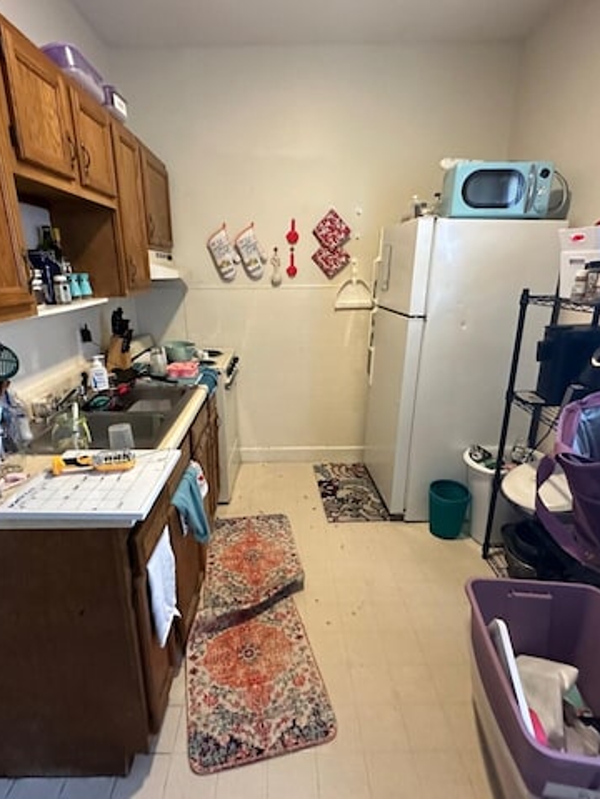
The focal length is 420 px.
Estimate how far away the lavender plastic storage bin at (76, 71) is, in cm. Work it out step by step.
Endpoints: (42, 45), (104, 100)
Physical size ≈ 30.5 cm
Size in pixels = √((104 - 42)² + (100 - 45)²) = 83 px
Depth = focal length × physical size / size in pixels = 420 × 30.5 / 83 = 154.3 cm
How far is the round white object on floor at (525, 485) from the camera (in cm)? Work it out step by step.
Endpoints: (501, 488), (569, 488)
Physical size ≈ 29.1 cm
Size in pixels = 569 - 501 = 68 px
Depth = focal length × physical size / size in pixels = 420 × 29.1 / 68 = 179.7 cm
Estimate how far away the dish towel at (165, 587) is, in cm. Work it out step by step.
Endpoints: (158, 539), (166, 642)
Physical size ≈ 31.1 cm
Size in pixels = √((166 - 158)² + (642 - 539)²) = 103 px
Depth = focal length × physical size / size in pixels = 420 × 31.1 / 103 = 126.8 cm
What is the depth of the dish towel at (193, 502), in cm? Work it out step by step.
Endpoints: (193, 461), (199, 542)
Physical size ≈ 30.9 cm
Size in pixels = √((199 - 193)² + (542 - 461)²) = 81 px
Depth = focal length × physical size / size in pixels = 420 × 30.9 / 81 = 160.2 cm
